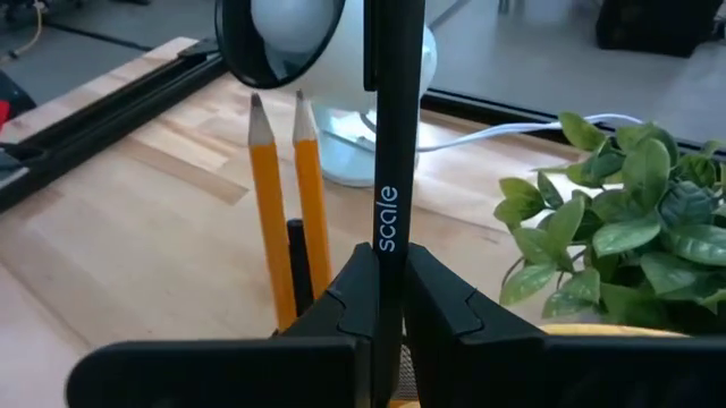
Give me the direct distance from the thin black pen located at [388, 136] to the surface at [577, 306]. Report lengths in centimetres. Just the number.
11.1

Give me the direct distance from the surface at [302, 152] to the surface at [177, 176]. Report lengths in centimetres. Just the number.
30.9

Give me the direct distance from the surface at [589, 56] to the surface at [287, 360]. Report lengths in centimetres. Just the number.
265.0

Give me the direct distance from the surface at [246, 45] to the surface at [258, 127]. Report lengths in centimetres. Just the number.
17.6

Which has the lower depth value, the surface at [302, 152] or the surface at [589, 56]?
surface at [302, 152]

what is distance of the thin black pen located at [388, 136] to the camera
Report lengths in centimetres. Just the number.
8.6

